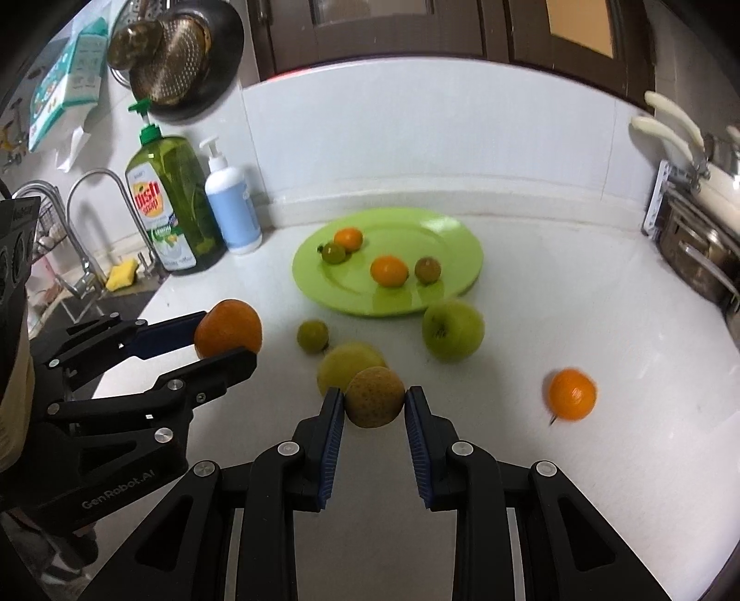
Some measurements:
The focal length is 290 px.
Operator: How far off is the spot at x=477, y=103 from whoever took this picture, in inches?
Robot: 11.5 inches.
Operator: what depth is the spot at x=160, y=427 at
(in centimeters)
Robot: 7.5 centimeters.
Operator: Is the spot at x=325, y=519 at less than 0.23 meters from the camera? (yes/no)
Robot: Yes.
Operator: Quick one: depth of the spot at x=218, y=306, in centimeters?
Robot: 13.7 centimeters.
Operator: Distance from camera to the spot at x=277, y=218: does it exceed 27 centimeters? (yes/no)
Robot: Yes.
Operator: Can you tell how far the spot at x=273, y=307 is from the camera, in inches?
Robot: 11.8 inches.
